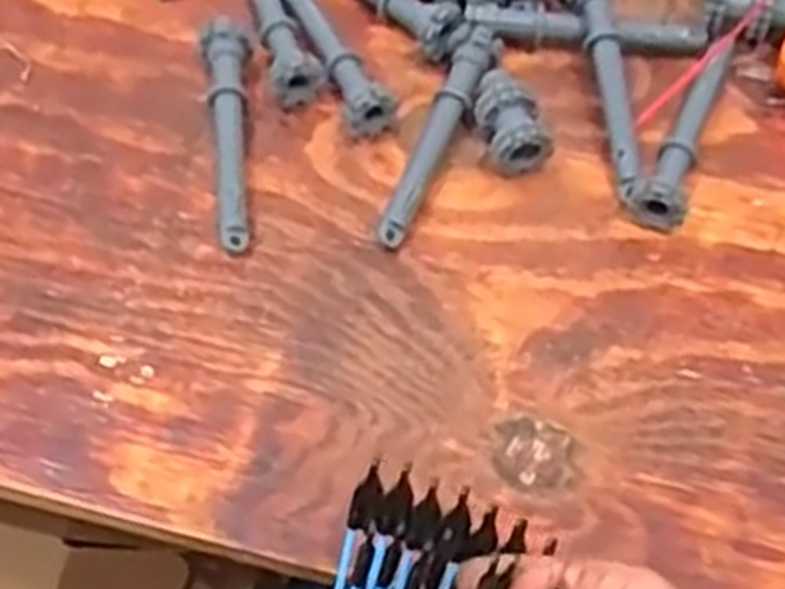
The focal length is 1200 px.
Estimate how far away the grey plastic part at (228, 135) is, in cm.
44.7
